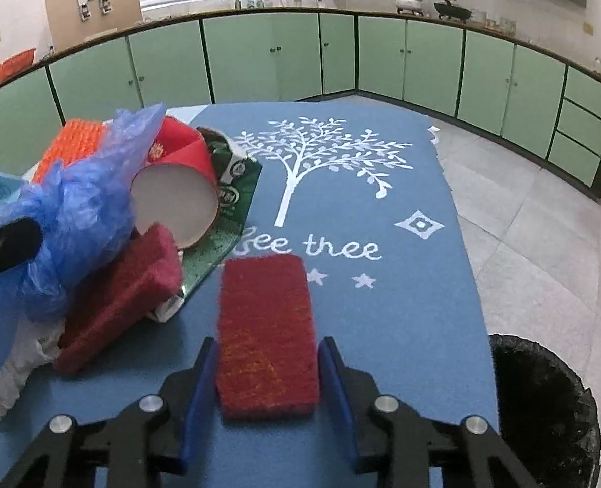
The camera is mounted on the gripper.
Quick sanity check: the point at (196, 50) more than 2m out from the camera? no
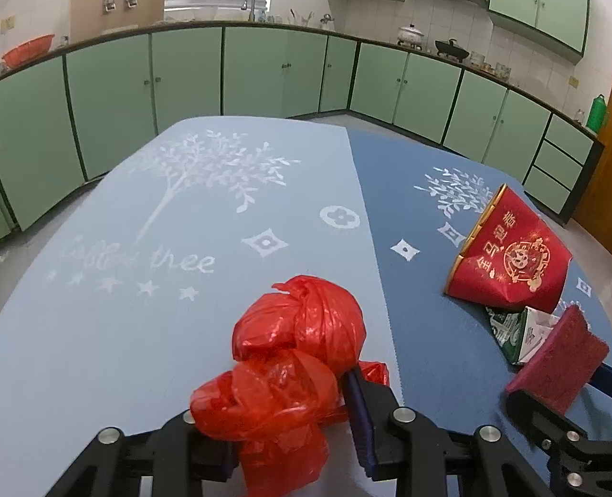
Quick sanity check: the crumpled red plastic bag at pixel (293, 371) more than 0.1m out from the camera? no
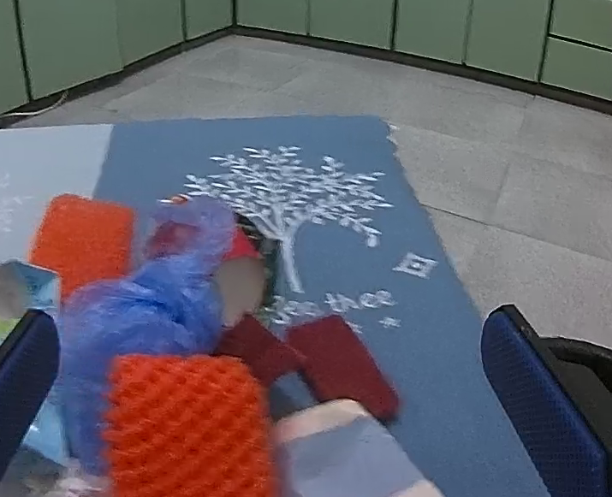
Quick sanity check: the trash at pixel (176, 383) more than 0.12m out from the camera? yes
